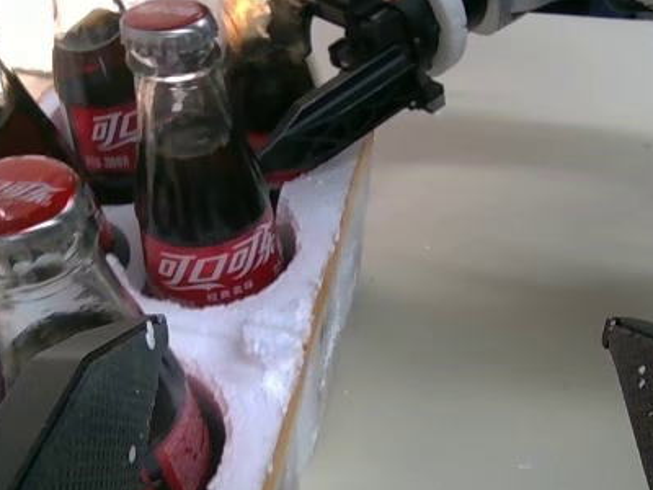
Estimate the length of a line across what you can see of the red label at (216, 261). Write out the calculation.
Actual span ~ 4.7 cm
Endpoints: (147, 276), (280, 249)
Span in pixels = sqrt((280 - 147)**2 + (276 - 249)**2) = 136 px
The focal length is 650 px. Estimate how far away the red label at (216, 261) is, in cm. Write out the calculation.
Depth = focal length * actual span / span in pixels = 650 * 4.7 / 136 = 22.5 cm
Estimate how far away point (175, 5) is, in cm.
18.7
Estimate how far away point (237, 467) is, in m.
0.166
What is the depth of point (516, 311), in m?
0.334
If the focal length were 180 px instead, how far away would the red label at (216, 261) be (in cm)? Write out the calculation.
Depth = focal length * actual span / span in pixels = 180 * 4.7 / 136 = 6.2 cm
